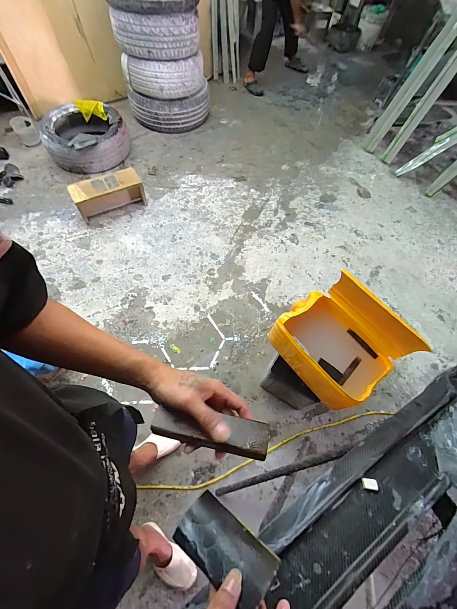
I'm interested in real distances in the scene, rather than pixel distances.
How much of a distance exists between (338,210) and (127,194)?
151.5 cm

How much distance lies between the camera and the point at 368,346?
103.7cm

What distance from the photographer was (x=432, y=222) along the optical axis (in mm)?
2050

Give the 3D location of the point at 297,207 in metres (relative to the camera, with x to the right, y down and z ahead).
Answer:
(0.514, -0.719, 2.014)

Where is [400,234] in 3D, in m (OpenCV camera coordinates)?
(1.252, -0.512, 1.976)

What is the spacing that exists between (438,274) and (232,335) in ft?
4.840

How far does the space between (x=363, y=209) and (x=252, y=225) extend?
876 millimetres

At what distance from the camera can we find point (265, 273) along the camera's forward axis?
5.630 feet

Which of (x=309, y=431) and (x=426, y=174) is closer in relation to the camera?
(x=309, y=431)

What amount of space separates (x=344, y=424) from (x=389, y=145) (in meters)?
2.264

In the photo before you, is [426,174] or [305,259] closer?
[305,259]

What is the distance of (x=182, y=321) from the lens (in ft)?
5.014

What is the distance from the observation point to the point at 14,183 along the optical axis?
205.4 centimetres

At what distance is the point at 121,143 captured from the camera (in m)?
2.135

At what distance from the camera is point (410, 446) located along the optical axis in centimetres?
55.0

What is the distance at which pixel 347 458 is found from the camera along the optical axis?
53.4 cm

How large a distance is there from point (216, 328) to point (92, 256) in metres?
0.921

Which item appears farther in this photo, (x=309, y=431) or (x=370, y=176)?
(x=370, y=176)

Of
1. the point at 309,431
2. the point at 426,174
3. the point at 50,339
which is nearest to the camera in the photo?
the point at 50,339

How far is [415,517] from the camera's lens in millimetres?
465

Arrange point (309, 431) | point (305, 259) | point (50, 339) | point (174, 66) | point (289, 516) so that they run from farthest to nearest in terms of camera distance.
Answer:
point (174, 66) → point (305, 259) → point (309, 431) → point (289, 516) → point (50, 339)

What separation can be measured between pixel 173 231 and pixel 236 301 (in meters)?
0.677

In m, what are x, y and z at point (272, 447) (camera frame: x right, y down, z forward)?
(0.205, 0.667, 1.263)
